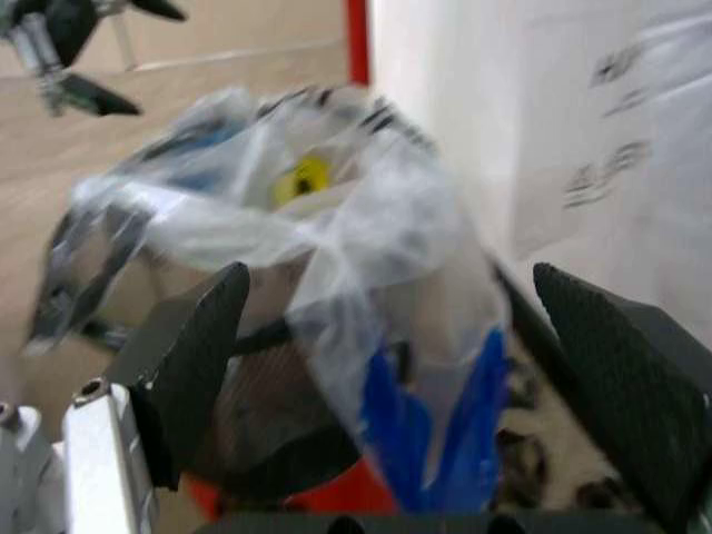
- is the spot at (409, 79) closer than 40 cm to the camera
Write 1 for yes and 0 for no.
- 0
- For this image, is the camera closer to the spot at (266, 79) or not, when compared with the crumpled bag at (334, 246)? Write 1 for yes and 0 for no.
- 0
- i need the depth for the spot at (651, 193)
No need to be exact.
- 28 cm
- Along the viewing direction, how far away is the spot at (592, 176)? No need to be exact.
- 34 cm
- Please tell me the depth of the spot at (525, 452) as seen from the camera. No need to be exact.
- 38 cm
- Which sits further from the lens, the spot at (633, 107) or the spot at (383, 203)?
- the spot at (633, 107)
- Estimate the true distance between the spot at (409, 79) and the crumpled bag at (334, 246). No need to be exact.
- 66 cm
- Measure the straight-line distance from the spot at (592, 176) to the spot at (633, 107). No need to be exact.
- 6 cm
